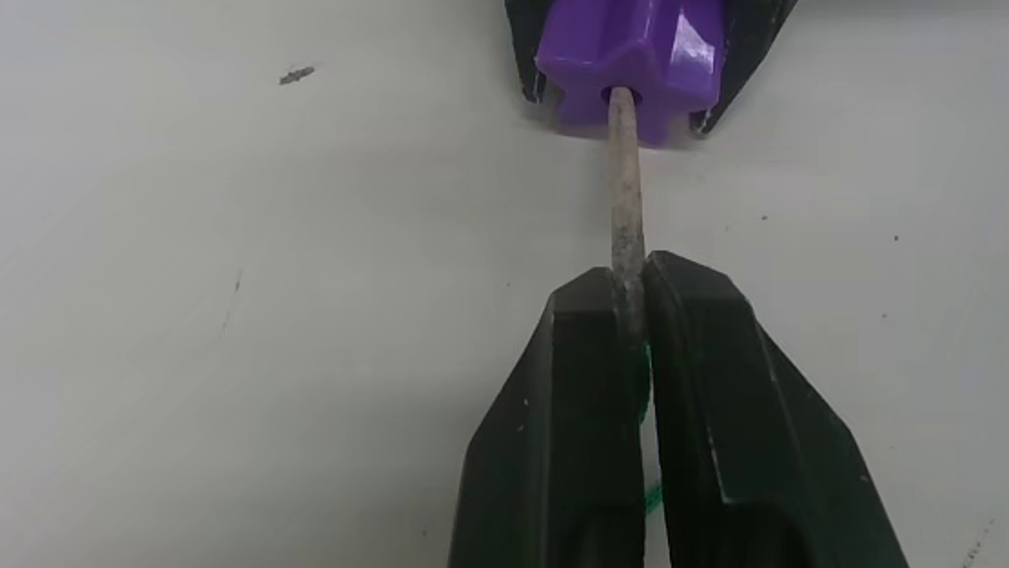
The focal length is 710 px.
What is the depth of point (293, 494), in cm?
12.1
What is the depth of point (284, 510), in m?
0.120
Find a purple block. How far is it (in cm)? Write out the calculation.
Pixel: (634, 22)
Endpoints: (554, 2), (722, 41)
Apparent size = sqrt((722 - 554)**2 + (41 - 2)**2) = 172 px
True size ~ 3.1 cm
Depth = focal length * true size / apparent size = 710 * 3.1 / 172 = 12.8 cm
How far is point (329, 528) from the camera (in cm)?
11.9
